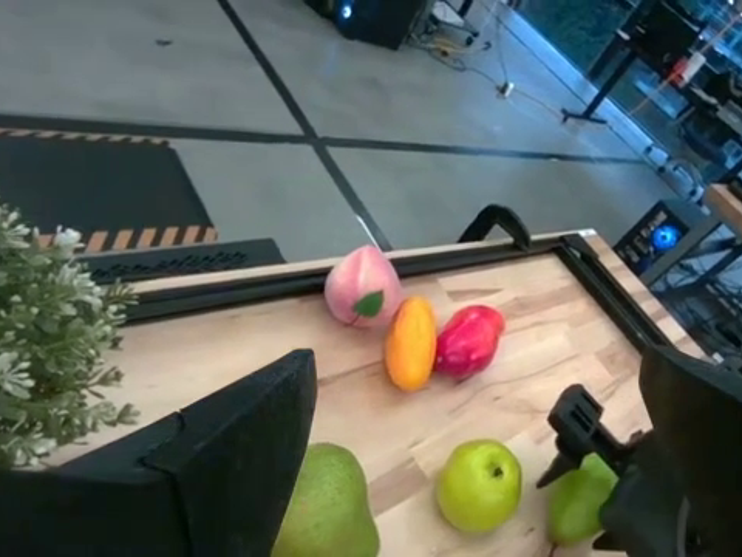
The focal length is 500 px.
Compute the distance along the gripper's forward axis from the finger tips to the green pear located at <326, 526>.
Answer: about 15.4 cm
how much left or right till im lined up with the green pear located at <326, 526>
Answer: 8.0 cm left
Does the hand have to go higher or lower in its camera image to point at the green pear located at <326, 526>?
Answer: down
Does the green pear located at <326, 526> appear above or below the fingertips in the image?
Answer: below
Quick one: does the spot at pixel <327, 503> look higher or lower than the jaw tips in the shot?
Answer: lower
